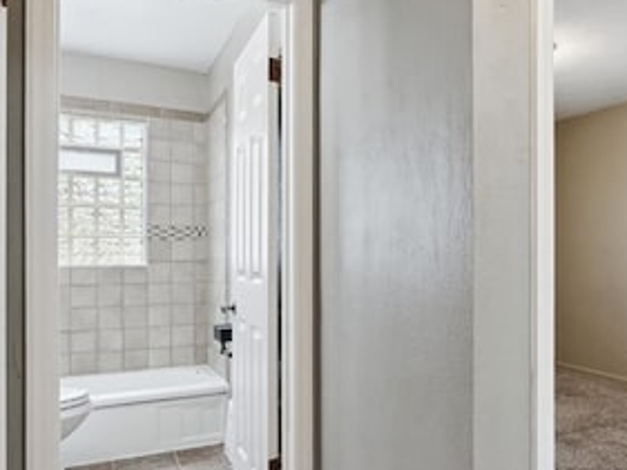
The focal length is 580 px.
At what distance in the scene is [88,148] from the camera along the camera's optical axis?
4.70 metres

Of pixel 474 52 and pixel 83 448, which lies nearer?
pixel 474 52

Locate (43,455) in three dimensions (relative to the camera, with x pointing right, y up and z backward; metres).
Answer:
(-0.75, -0.65, -1.92)

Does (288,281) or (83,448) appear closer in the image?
(288,281)

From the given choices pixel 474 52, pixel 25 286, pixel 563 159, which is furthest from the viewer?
pixel 563 159

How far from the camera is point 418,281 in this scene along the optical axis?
1.45m

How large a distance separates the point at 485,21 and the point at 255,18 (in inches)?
93.3

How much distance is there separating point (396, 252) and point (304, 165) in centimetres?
71

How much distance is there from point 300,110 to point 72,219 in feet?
9.68

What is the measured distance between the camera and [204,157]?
4.92 m

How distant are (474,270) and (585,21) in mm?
2785

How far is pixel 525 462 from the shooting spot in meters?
1.23

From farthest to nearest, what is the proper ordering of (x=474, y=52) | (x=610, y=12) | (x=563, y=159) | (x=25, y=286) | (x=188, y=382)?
1. (x=563, y=159)
2. (x=188, y=382)
3. (x=610, y=12)
4. (x=25, y=286)
5. (x=474, y=52)

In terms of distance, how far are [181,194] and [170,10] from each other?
1584mm

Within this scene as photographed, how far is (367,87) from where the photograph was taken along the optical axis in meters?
1.77

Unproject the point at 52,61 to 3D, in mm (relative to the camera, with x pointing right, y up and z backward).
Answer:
(-737, 517, -1970)

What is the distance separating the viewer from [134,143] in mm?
4801

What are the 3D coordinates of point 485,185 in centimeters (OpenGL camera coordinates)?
(38, 11, -122)

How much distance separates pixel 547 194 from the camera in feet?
4.12

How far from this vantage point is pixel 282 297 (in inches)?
90.0

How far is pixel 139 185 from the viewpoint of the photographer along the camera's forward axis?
15.7 feet

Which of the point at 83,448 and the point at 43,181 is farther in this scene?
the point at 83,448

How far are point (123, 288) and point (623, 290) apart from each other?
4238 mm
